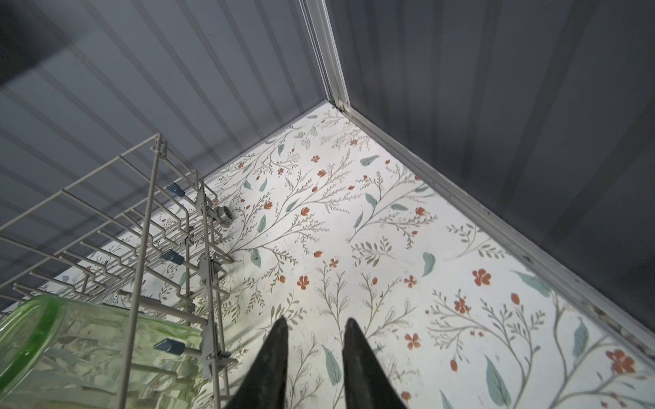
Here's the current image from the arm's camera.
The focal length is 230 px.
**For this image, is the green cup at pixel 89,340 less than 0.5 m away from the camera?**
Yes

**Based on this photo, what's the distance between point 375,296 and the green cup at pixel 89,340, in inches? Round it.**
That's roughly 11 in.

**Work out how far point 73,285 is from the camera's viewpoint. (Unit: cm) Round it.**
Close to 43 cm.

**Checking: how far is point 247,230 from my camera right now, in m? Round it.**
Somewhere near 0.38 m.

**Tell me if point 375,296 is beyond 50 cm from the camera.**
No

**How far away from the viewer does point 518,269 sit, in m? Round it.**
The camera is 0.23 m from point 518,269.

